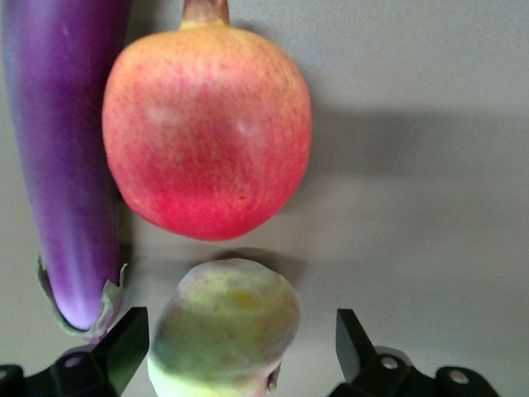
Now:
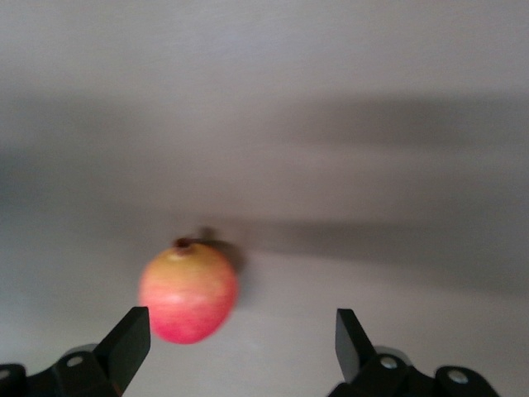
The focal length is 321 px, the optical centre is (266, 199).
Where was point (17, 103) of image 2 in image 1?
out of view
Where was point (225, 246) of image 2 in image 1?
hidden
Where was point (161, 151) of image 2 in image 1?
out of view
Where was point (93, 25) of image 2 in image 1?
out of view
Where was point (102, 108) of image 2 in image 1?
out of view
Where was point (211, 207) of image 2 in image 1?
out of view
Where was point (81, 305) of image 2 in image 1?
out of view
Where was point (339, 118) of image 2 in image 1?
out of view
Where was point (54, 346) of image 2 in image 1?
out of view
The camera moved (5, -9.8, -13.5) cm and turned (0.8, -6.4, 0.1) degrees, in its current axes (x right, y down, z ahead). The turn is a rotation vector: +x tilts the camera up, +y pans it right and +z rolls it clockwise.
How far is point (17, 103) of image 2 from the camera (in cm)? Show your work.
In image 1: out of view, so can't triangulate
Depth by eye ≈ 26.5 cm
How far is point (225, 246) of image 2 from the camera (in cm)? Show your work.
In image 1: hidden, so can't triangulate
Depth by eye ≈ 28.2 cm
